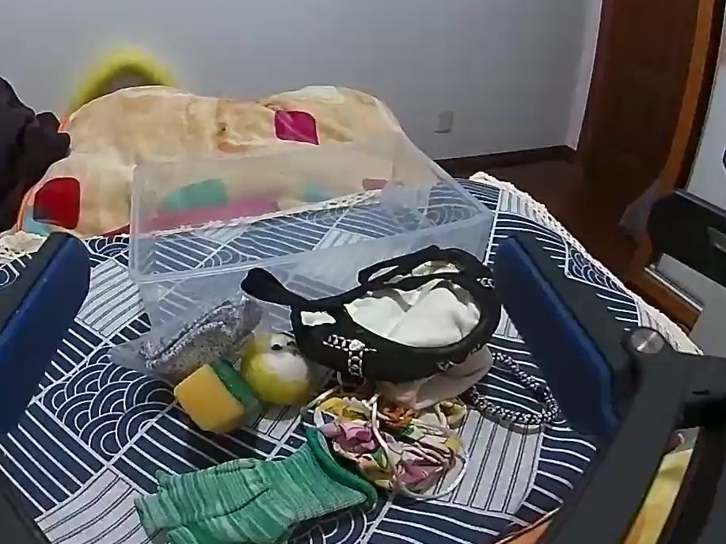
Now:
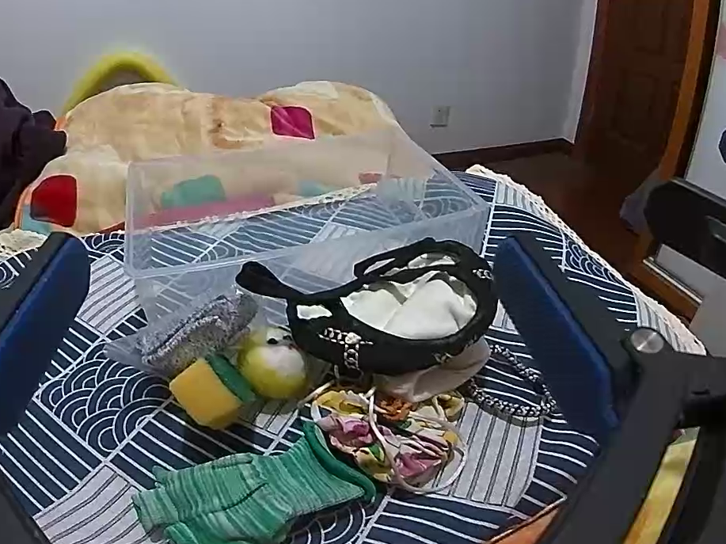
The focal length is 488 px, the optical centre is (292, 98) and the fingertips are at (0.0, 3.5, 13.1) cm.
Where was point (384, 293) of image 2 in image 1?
[388, 300]
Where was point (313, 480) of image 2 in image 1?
[316, 486]
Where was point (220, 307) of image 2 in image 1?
[225, 313]
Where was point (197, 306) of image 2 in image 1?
[202, 311]
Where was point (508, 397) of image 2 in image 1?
[510, 405]
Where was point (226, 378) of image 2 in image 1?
[229, 384]
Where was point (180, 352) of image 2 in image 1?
[185, 357]
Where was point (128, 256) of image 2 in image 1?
[132, 260]
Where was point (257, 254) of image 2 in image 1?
[262, 260]
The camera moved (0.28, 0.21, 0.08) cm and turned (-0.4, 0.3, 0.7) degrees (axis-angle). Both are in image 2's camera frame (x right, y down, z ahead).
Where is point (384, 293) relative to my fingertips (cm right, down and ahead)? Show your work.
Same point in image 1: (388, 300)
Lens distortion: too large to triangulate
Depth by eye ≈ 27.9 cm
Right of the camera ≈ 5.6 cm
Down from the camera ≈ 12.0 cm
Offset = (right, down, depth) - fingertips = (5.6, 12.0, 27.9) - (0.0, 3.5, 13.1) = (5.6, 8.5, 14.8) cm
Would closing now pinch that exact spot? no
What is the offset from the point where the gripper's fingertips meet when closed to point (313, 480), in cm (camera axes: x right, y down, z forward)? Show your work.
Same point in image 1: (316, 486)
Lens distortion: too large to triangulate
Depth by eye ≈ 18.5 cm
Right of the camera ≈ 1.0 cm
Down from the camera ≈ 18.7 cm
Offset = (right, down, depth) - fingertips = (1.0, 18.7, 18.5) - (0.0, 3.5, 13.1) = (1.0, 15.2, 5.4) cm
Would closing now pinch that exact spot? no
